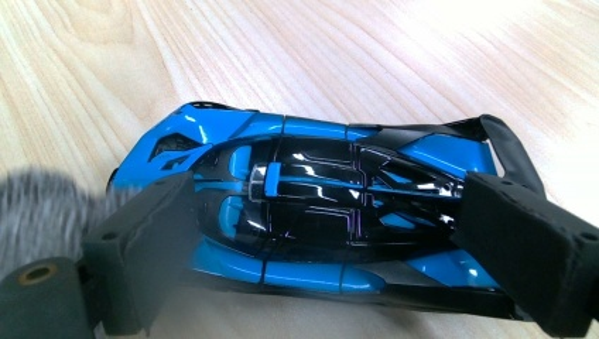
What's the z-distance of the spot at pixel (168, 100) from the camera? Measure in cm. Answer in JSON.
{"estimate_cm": 14.9}
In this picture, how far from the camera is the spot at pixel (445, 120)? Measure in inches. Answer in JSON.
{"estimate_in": 5.9}
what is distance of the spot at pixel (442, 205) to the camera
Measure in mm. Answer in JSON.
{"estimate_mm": 87}
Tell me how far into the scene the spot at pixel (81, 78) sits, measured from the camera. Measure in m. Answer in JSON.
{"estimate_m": 0.153}
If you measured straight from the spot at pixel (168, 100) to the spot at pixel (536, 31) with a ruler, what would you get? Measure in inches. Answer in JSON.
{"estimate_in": 8.4}
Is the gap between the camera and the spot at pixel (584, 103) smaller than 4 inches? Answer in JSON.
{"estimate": false}
